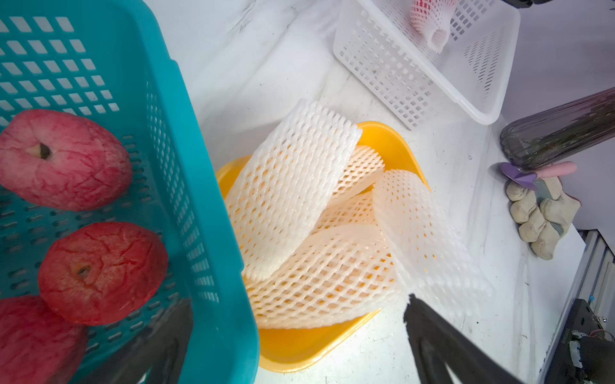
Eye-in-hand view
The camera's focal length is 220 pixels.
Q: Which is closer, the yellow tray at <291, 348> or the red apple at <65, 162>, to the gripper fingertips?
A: the yellow tray
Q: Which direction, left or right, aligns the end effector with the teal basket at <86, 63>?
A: left
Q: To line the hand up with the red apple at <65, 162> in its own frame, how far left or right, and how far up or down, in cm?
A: 15.9 cm left / 3.8 cm up
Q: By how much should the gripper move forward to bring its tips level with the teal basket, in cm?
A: 12.8 cm
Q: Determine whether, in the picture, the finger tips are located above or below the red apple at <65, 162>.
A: below
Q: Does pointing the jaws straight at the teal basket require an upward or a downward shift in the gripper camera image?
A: up
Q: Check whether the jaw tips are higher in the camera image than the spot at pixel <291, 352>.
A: yes
